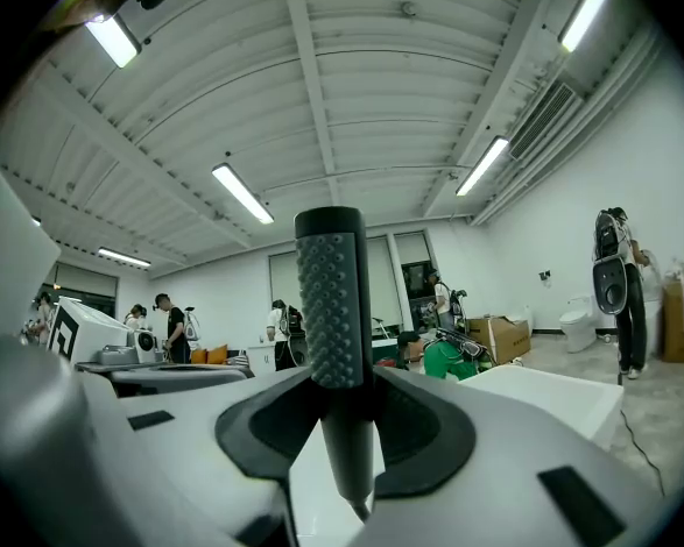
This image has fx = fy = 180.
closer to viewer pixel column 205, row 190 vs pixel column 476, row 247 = pixel column 205, row 190
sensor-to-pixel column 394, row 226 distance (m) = 3.66
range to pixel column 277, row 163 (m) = 1.93
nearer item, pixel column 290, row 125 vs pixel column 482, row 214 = pixel column 290, row 125
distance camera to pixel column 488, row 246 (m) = 3.29
